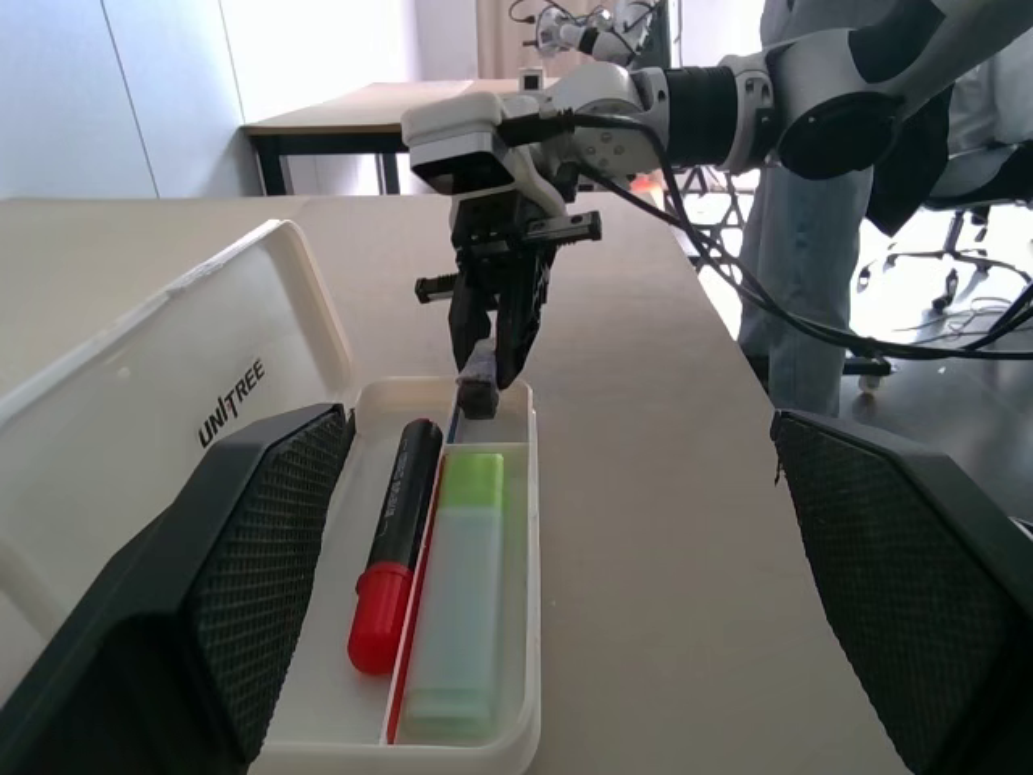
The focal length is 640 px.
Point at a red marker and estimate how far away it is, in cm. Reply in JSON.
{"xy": [384, 585], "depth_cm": 20.3}
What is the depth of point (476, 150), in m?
0.291
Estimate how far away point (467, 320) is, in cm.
32.5
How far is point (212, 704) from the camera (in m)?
0.062
